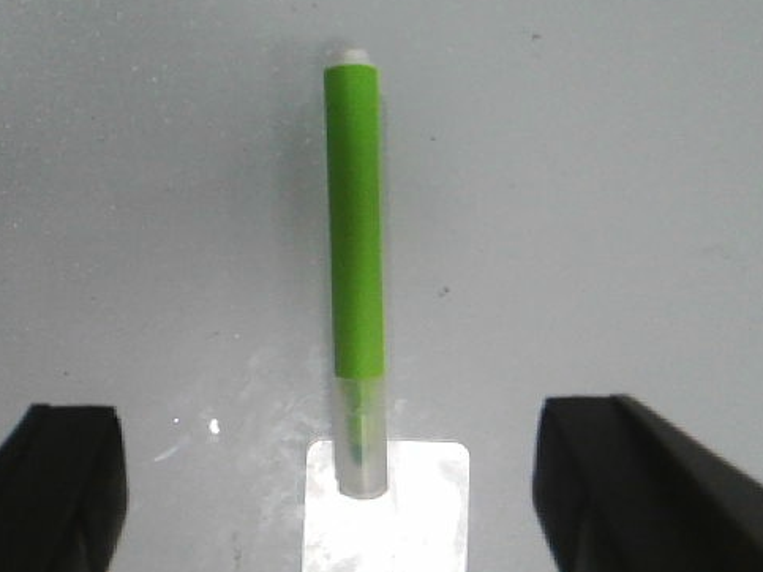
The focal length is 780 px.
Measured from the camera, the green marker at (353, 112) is 22.4 cm away.
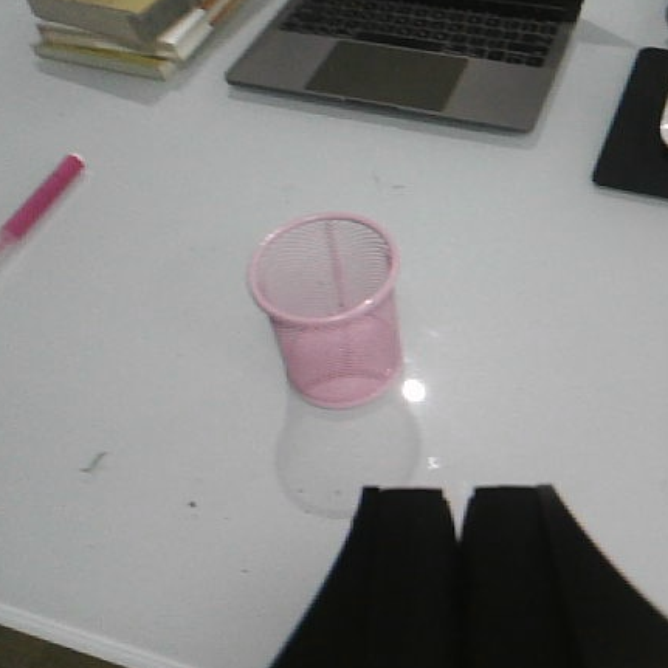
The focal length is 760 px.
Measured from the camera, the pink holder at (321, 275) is 51.0 cm away.
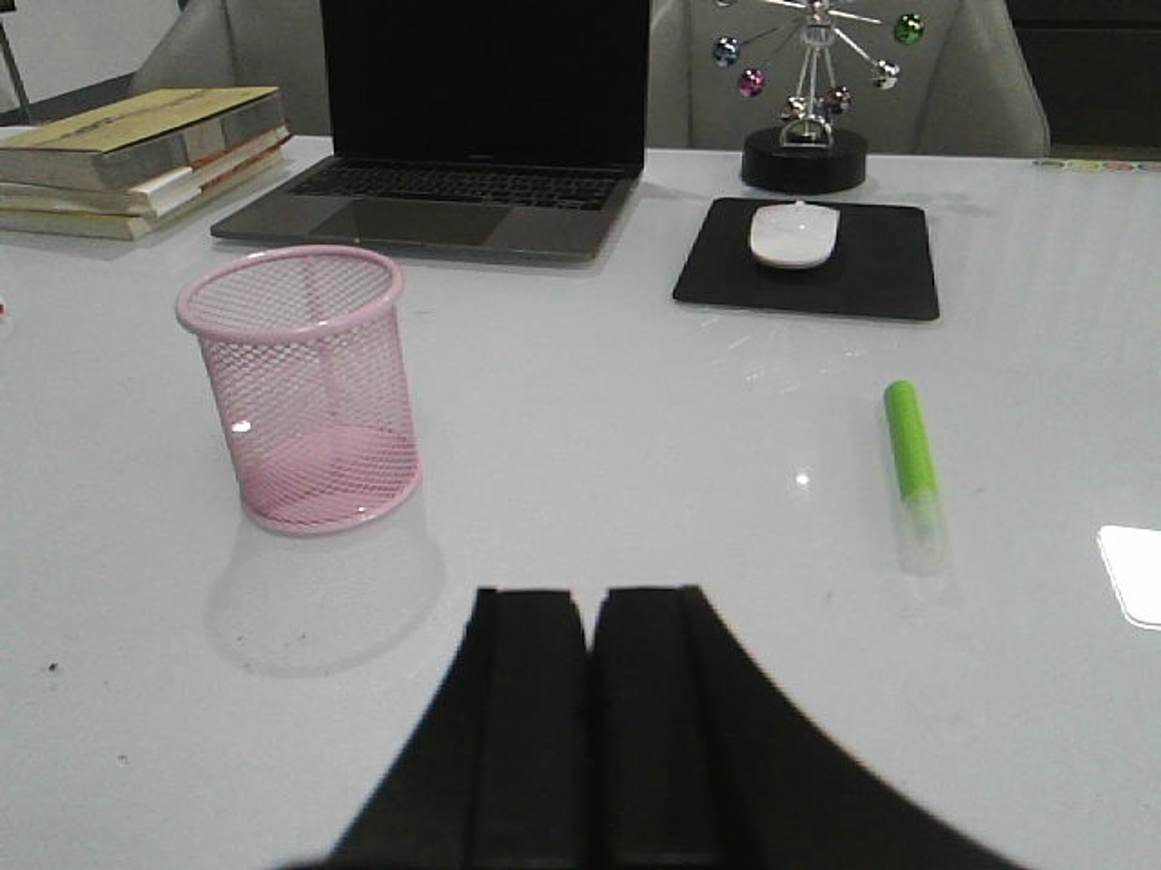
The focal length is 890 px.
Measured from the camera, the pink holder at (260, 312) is 40.4 cm away.
